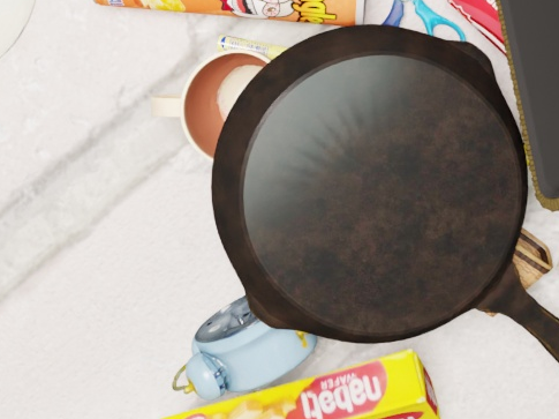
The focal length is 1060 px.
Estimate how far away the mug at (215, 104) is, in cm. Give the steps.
Edge pixels: (260, 55), (203, 154)
Physical size ≈ 8.7 cm
Size in the image = √((260 - 203)² + (154 - 55)²) = 114 px
Distance = focal length · physical size / size in the image = 1060 · 8.7 / 114 = 80.9 cm
